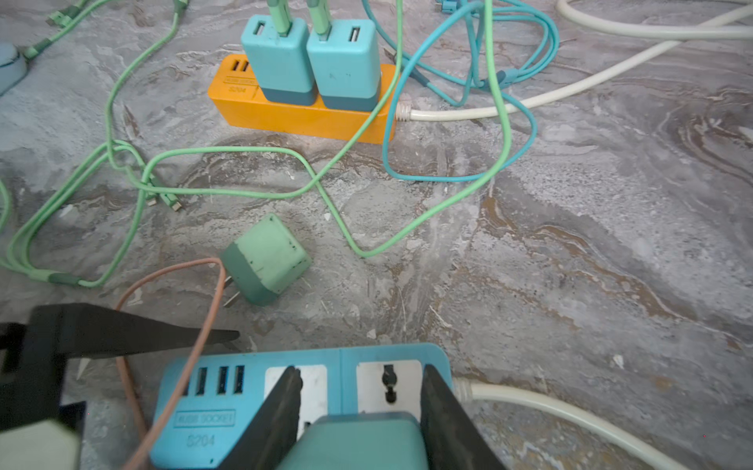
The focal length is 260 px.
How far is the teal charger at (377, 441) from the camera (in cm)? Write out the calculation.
Real size ≈ 3.6 cm
Edges: (297, 441), (423, 441)
Size in pixels = 423 - 297 = 126 px
Distance = focal length × real size / size in pixels = 260 × 3.6 / 126 = 7.4 cm
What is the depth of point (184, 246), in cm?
21.1
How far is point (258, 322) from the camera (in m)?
0.184
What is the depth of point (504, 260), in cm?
17.9
